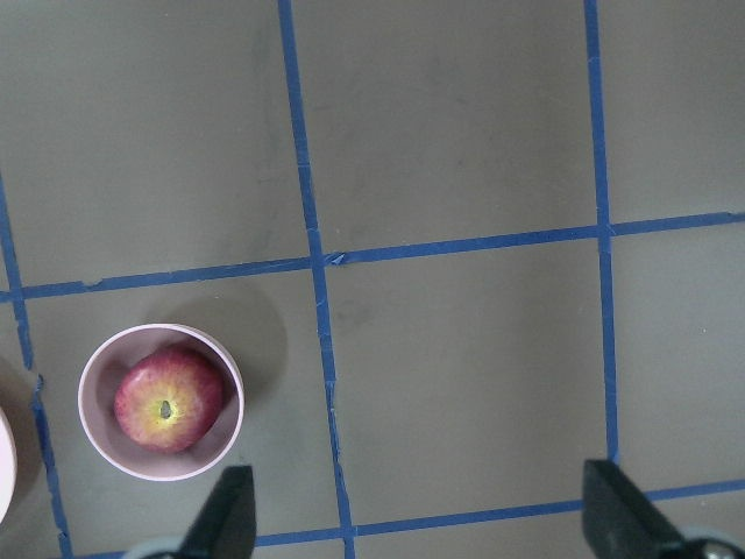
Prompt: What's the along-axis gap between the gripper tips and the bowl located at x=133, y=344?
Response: About 25.1 centimetres

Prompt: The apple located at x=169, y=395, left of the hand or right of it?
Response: Left

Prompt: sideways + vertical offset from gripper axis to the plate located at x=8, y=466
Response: 30.7 centimetres to the left and 11.8 centimetres down

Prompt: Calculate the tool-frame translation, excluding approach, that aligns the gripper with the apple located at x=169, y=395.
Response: 15.8 centimetres to the left and 4.5 centimetres down

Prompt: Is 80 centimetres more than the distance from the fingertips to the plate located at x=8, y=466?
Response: Yes

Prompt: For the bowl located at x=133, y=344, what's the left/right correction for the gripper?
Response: 19.9 centimetres to the left

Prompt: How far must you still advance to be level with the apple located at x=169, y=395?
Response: About 21.4 centimetres

